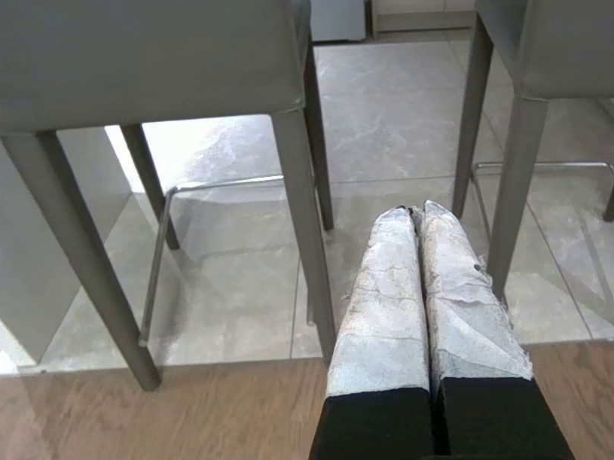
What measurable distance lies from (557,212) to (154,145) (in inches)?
48.18

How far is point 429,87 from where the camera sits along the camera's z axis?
69.93 inches

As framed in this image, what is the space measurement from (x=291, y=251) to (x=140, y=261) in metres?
0.35

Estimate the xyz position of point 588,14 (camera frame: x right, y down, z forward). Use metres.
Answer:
(0.309, -0.237, 0.507)

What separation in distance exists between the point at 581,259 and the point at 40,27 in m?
1.05

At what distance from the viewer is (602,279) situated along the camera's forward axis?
0.98 meters

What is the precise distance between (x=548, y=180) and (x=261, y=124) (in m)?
0.93

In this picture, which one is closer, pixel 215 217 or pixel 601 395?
pixel 601 395

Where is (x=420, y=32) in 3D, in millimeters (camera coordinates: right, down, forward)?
(511, -885, 2177)

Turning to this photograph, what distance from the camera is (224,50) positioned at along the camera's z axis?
0.56 meters

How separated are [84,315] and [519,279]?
93.2 cm

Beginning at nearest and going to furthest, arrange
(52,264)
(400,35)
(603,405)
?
(603,405), (52,264), (400,35)

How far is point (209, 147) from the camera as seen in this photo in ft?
5.25

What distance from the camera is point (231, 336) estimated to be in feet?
3.25

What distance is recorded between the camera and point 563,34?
1.719ft

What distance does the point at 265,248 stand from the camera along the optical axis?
118.8 centimetres

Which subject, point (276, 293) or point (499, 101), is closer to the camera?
point (276, 293)

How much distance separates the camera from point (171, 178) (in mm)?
1481

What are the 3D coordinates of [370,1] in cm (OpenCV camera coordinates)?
(27.9, -98.5, 212.8)

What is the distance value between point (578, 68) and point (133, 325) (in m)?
0.74

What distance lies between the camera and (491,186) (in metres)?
1.28

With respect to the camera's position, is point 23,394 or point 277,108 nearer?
point 277,108

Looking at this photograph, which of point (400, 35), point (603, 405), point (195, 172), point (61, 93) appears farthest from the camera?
point (400, 35)
